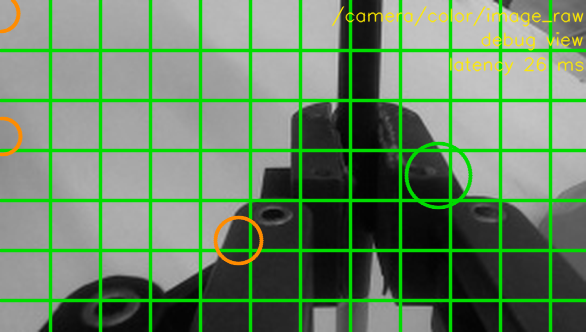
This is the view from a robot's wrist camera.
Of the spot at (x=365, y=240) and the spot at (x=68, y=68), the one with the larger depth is the spot at (x=68, y=68).
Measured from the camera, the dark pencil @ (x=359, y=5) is 0.09 m away.
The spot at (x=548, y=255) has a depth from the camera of 0.06 m.
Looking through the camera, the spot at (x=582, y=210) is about 0.18 m away.
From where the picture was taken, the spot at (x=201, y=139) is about 0.22 m away.
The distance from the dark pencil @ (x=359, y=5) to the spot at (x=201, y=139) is 0.14 m.
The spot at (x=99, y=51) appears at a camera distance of 0.25 m.
